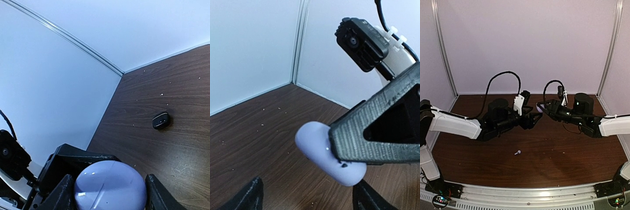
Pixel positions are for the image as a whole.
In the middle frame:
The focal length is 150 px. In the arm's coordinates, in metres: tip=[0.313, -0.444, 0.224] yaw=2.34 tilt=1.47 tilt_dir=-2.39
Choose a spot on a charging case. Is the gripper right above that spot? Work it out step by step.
Charging case: at (331, 155)
Going straight down, the gripper lands at: (308, 185)
Offset right in the picture ≈ 0.004 m
Offset up in the picture ≈ -0.011 m (measured parallel to the ground, though from here the point appears above the landing spot)
Picture right, in the arm's axes = (cos(yaw), sin(yaw)) = (cos(2.34), sin(2.34)) = (-0.696, 0.718)
Picture up, in the arm's axes = (-sin(yaw), cos(yaw)) = (-0.718, -0.696)
Move = offset right × picture right + offset up × picture up = 0.004 × (-0.696, 0.718) + (-0.011) × (-0.718, -0.696) = (0.005, 0.011) m
New position = tip + move = (0.313, -0.444) + (0.005, 0.011) = (0.318, -0.433) m
Length of the move = √(0.005² + 0.011²) = 0.012 m
Lined up (within 0.02 m)? 0.012 < 0.02, so yes
